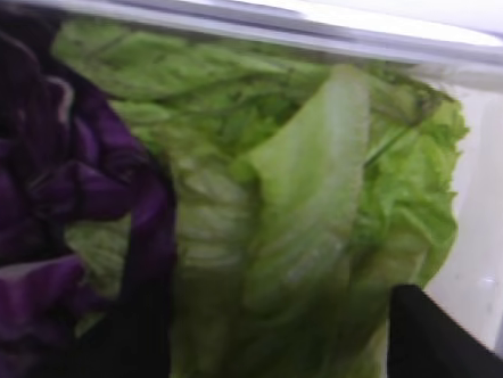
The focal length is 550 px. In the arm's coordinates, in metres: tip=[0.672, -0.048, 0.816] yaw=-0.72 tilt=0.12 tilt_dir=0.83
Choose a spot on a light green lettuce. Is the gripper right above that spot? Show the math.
Light green lettuce: at (299, 204)
Going straight down, the gripper lands at: (278, 324)
Offset right in the picture ≈ 0.004 m
Offset up in the picture ≈ 0.029 m
Picture right, in the arm's axes = (cos(yaw), sin(yaw)) = (cos(-0.72), sin(-0.72)) = (0.752, -0.659)
Picture up, in the arm's axes = (-sin(yaw), cos(yaw)) = (0.659, 0.752)
Move = offset right × picture right + offset up × picture up = 0.004 × (0.752, -0.659) + 0.029 × (0.659, 0.752) = (0.022, 0.019) m
Target = tip + move = (0.672, -0.048) + (0.022, 0.019) = (0.694, -0.029) m
Length of the move = √(0.022² + 0.019²) = 0.029 m
Lined up (within 0.02 m)? 0.029 ≥ 0.02, so no
